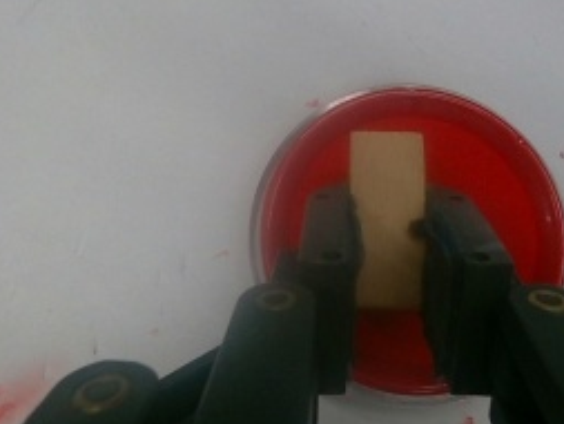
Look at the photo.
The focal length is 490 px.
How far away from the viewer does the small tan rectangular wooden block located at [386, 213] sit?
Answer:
0.094 meters
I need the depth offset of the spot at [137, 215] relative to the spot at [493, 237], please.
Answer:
0.059 meters
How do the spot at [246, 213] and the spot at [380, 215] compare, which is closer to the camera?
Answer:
the spot at [380, 215]
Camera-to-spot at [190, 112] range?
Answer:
0.141 meters
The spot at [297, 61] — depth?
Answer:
0.142 meters
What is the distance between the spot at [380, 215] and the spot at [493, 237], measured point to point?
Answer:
0.024 meters
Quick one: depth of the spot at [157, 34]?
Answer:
0.146 meters
